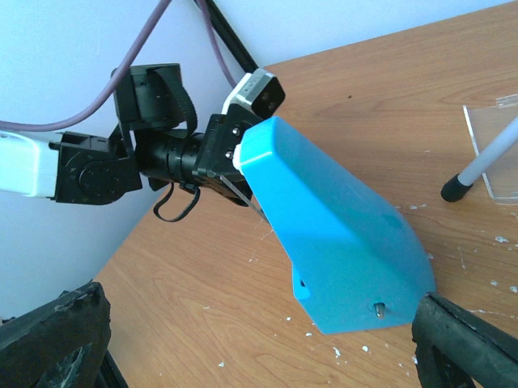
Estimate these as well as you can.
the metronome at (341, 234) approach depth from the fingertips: 3.5 inches.
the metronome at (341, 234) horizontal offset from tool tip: 1.8 inches to the right.
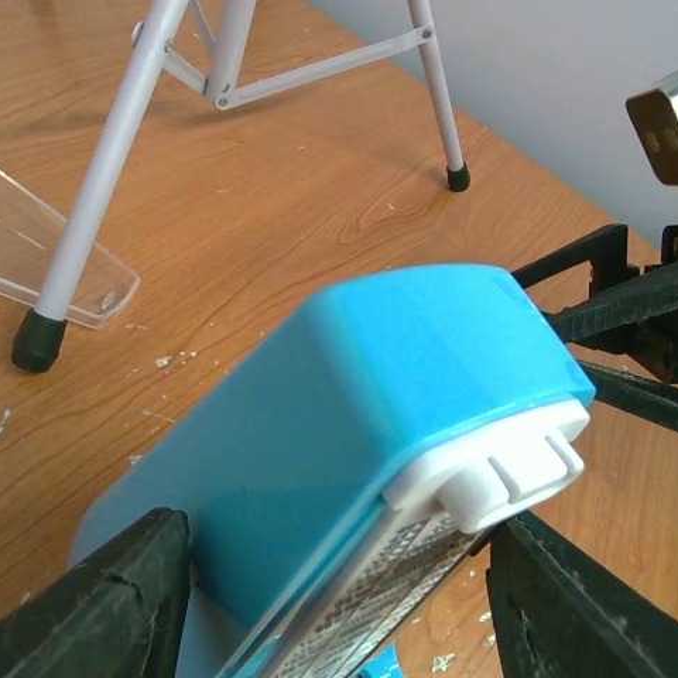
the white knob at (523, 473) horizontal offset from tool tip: 0.9 inches to the right.
